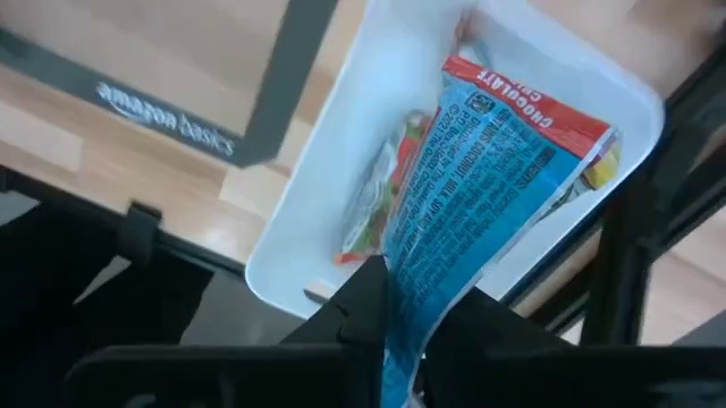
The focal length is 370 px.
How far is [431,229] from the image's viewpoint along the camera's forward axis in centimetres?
8.1

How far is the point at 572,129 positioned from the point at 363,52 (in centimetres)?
17.9

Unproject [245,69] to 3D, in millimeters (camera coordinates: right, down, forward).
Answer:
(-75, -86, 231)

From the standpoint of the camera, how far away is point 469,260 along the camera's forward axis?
0.07m

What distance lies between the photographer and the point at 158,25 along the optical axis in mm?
220

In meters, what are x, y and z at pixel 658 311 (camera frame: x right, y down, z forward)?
(0.262, 0.093, 0.326)

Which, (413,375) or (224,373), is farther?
(413,375)

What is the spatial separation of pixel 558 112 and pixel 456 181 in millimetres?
23

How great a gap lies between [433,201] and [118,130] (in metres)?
0.26

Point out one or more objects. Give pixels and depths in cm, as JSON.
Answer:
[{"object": "red-and-blue granola bar", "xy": [488, 180], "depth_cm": 7.2}]

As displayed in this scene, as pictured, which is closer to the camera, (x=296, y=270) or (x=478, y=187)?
(x=478, y=187)

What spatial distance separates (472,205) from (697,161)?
0.840 ft

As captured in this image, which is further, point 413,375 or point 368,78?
point 368,78

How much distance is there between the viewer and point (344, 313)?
0.227 ft

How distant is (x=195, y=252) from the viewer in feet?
1.03

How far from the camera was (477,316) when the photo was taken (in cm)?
6.8

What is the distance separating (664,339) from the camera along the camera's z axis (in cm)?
34.4

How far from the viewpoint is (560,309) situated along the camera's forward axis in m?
0.31
